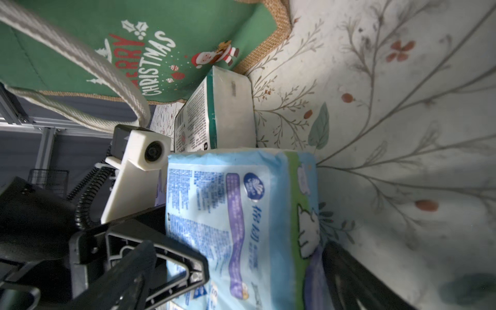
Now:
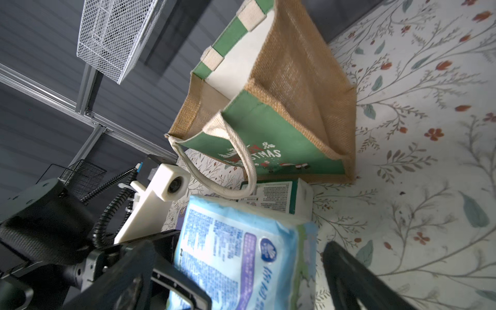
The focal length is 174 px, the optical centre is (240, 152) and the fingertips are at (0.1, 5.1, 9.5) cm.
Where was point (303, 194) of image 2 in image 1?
[230, 89]
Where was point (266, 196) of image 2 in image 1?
[189, 115]
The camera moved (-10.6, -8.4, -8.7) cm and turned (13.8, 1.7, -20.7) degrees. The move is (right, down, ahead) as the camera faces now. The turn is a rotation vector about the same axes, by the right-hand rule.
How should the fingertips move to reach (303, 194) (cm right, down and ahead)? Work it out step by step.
Match in image 1: (230, 89)
Lens distortion: small
With the camera's turn undone = (230, 89) rotated by (-13.8, -1.7, 20.7) degrees = (240, 132)
Disparity in x = 240 - 303 = -63 px
Pixels from centre = 240 - 240 = 0 px
Depth = (focal length * move right - pixels from centre * move ahead) / disparity = (174 * (-10.6) - 0 * (-8.7)) / (-63) = (-1844.4 - 0) / (-63) = -1844.4 / (-63) = 29.3 cm
Right of the camera ≈ 10.6 cm
Down from the camera ≈ 6.7 cm
From the fingertips = (right, down, depth) - fingertips = (10.6, 6.7, 29.3) - (0.1, 5.1, 9.5) = (10.5, 1.6, 19.8) cm
Would the fingertips close on that exact spot? no
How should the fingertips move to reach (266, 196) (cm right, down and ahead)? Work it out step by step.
Match in image 1: (189, 115)
Lens distortion: small
With the camera's turn undone = (189, 115) rotated by (-13.8, -1.7, 20.7) degrees = (194, 140)
Disparity in x = 194 - 266 = -72 px
Pixels from centre = 194 - 240 = -46 px
Depth = (focal length * move right - pixels from centre * move ahead) / disparity = (174 * (-10.6) - (-46) * (-8.7)) / (-72) = (-1844.4 - 400.2) / (-72) = -2244.6 / (-72) = 31.2 cm
Right of the camera ≈ 4.7 cm
Down from the camera ≈ 7.3 cm
From the fingertips = (right, down, depth) - fingertips = (4.7, 7.3, 31.2) - (0.1, 5.1, 9.5) = (4.6, 2.2, 21.7) cm
Would the fingertips close on that exact spot? no
